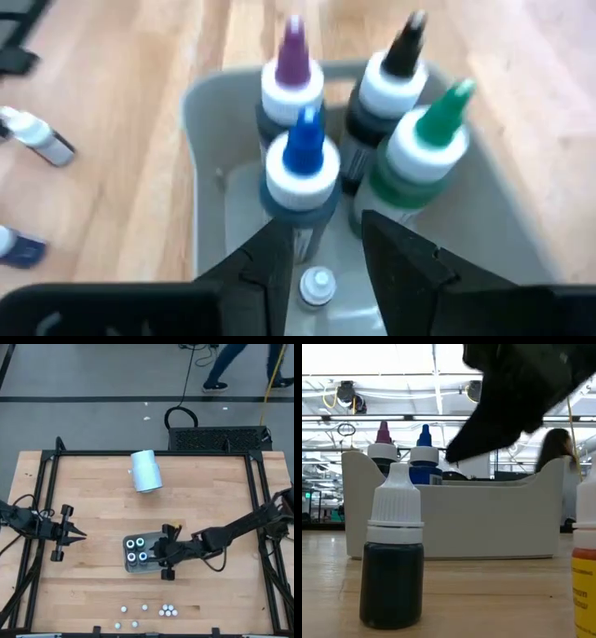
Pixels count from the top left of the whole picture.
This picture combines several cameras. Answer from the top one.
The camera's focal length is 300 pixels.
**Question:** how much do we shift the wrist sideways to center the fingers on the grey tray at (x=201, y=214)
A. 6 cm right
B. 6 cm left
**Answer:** B

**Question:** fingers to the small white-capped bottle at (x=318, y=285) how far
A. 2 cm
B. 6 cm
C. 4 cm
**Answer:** B

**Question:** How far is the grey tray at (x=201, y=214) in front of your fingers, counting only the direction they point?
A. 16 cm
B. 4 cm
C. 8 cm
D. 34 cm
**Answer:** B

